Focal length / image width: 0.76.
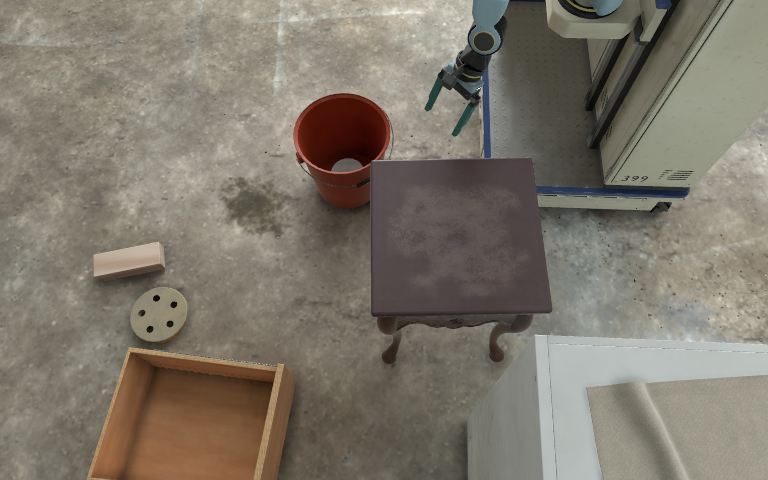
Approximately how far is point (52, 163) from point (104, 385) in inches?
31.83

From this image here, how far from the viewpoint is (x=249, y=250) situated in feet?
6.021

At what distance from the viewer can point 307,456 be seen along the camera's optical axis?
1582mm

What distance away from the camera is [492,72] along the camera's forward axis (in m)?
1.905

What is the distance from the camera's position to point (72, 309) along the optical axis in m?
1.766

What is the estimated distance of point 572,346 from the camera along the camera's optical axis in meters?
0.825

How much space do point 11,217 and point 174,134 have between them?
578 mm

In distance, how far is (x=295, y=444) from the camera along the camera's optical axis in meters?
1.595

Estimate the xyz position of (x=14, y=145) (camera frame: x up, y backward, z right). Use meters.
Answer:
(0.324, -2.014, -1.268)

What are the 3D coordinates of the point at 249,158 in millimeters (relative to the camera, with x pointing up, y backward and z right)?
(274, -1975, -453)

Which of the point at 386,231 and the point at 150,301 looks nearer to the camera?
the point at 386,231

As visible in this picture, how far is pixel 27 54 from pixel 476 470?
2.129 meters

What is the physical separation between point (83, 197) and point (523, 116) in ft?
4.742

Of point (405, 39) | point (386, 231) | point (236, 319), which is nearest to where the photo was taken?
point (386, 231)

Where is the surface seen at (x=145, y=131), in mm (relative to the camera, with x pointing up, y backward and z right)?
(375, -2028, -824)

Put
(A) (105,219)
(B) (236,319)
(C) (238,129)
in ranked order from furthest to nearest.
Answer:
(C) (238,129), (A) (105,219), (B) (236,319)

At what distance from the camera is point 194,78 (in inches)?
83.44

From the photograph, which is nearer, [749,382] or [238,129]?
[749,382]

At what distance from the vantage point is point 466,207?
4.264 feet

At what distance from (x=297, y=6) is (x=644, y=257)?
5.073 feet

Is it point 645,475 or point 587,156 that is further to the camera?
point 587,156

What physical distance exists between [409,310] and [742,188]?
4.393 ft

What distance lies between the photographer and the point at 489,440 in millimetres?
1207
